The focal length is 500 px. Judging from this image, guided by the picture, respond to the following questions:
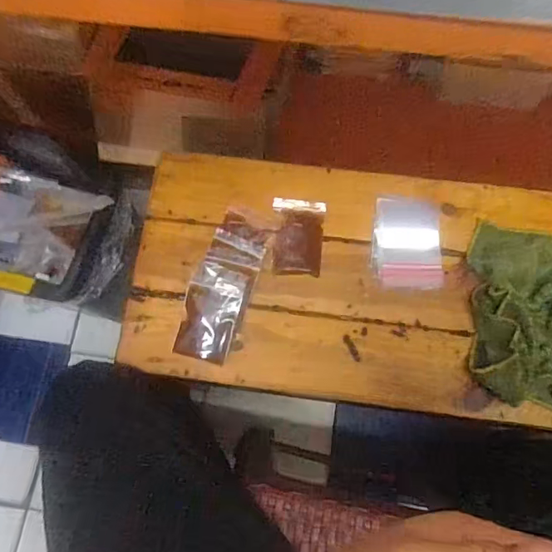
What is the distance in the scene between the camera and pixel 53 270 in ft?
2.651

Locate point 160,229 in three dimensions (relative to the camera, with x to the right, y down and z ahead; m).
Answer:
(-0.146, -0.059, 0.628)

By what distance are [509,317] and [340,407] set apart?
51.6cm

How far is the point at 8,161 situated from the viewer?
825 millimetres

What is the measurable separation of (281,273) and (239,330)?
0.085 m

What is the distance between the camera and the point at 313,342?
59.3 centimetres

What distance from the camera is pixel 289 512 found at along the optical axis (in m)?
0.536

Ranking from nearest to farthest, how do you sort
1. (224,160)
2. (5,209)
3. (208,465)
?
(224,160), (5,209), (208,465)

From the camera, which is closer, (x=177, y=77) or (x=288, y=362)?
(x=288, y=362)

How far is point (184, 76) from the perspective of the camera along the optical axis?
67.2 centimetres

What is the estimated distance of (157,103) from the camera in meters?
0.702

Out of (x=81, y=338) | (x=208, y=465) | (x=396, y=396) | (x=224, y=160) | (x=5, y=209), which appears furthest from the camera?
(x=81, y=338)

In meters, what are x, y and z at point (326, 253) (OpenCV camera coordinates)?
(0.062, -0.027, 0.620)

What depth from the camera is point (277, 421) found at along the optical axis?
0.997 meters

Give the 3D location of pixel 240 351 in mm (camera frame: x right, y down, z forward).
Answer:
(-41, 88, 590)

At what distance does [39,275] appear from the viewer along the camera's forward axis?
0.816 m

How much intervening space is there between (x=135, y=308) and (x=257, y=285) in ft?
0.490

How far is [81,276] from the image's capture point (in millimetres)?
807

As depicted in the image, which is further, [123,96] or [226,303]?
[123,96]

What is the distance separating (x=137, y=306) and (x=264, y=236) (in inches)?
6.91

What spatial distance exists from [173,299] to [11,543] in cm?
68.0

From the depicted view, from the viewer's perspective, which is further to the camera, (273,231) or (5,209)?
(5,209)

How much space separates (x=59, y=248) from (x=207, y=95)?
1.132ft
